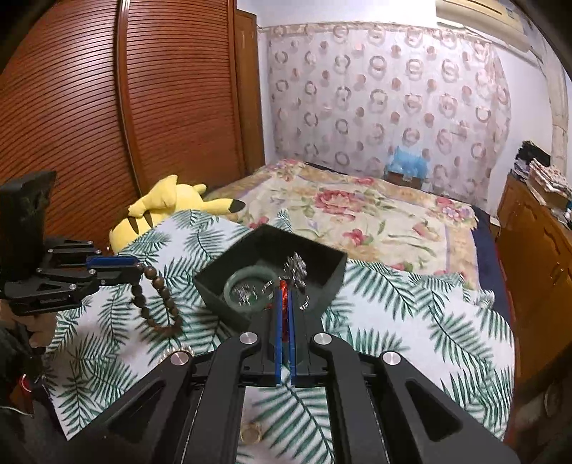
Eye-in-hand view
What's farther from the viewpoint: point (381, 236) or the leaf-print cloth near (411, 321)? point (381, 236)
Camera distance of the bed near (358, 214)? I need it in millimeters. 972 mm
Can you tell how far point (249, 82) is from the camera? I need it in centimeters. 172.7 cm
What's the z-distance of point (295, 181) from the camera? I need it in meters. 1.282 m
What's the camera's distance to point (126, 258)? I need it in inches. 7.0 in
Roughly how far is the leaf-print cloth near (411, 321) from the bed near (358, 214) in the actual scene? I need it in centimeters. 80.4 cm
